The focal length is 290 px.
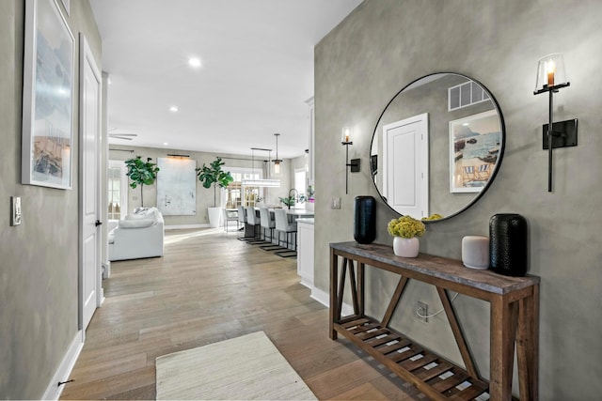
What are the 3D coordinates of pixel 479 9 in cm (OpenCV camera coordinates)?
(102, -109, 165)

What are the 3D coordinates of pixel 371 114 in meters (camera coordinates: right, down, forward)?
(0.60, -0.74, 2.48)

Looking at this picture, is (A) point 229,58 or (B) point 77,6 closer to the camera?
(B) point 77,6

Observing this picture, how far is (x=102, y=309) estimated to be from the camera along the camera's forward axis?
2.88 meters

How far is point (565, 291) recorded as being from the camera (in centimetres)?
132

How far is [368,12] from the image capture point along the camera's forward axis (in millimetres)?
2490

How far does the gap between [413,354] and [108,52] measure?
422 cm

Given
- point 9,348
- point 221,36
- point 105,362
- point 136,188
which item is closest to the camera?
point 9,348

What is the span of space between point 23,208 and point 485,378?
247 cm

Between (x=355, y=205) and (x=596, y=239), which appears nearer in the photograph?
(x=596, y=239)

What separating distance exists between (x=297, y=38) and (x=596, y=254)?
294 cm

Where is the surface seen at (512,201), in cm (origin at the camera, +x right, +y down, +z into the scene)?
(110, 0, 151)

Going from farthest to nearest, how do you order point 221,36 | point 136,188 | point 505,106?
point 136,188, point 221,36, point 505,106

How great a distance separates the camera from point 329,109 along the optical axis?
9.93 feet

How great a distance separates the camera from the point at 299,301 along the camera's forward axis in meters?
3.12

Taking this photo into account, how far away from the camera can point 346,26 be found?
9.02 ft

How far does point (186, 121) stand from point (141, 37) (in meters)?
3.36

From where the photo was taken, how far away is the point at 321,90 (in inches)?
125

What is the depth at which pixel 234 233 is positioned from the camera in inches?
342

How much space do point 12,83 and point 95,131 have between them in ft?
6.28

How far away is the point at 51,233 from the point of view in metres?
1.62

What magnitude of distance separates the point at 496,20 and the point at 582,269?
133 centimetres

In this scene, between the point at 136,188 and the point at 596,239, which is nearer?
the point at 596,239
